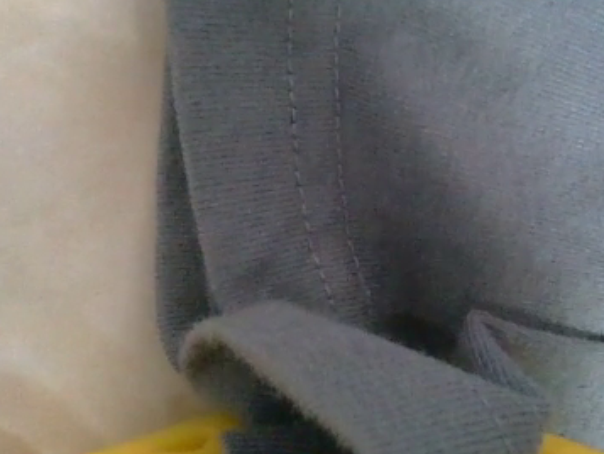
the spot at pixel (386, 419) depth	0.057 m
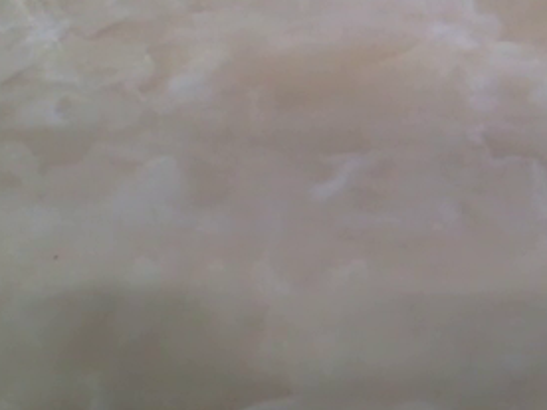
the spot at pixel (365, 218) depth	0.188 m
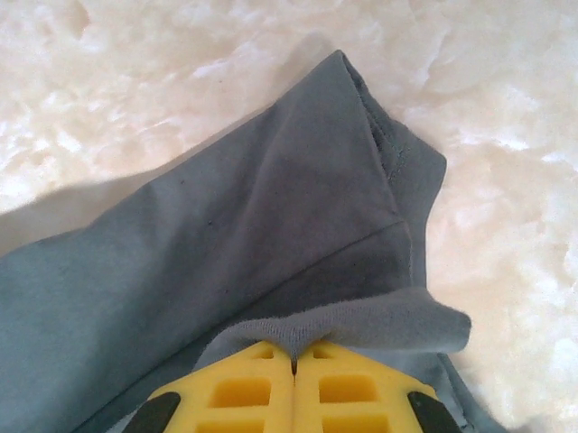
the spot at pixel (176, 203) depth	0.168 m
